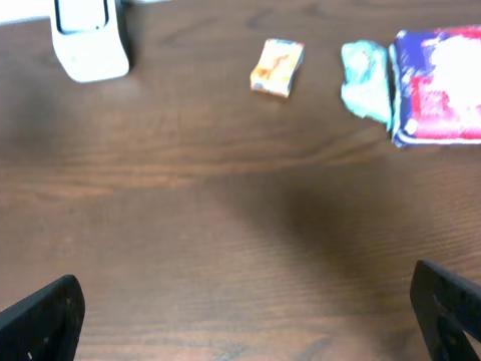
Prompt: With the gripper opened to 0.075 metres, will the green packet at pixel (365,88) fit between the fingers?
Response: yes

